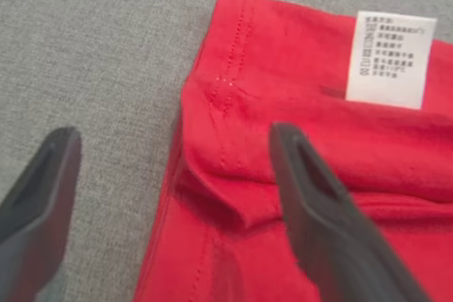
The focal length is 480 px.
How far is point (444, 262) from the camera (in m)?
0.15
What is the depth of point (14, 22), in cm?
21.4
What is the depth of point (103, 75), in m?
0.20
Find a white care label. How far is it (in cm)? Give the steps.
Pixel: (391, 46)
Opposite edges: (384, 104), (396, 14)
Size in the image = √((396 - 384)² + (104 - 14)²) = 91 px
True size ≈ 3.3 cm
Depth = focal length × true size / size in the image = 480 × 3.3 / 91 = 17.4 cm
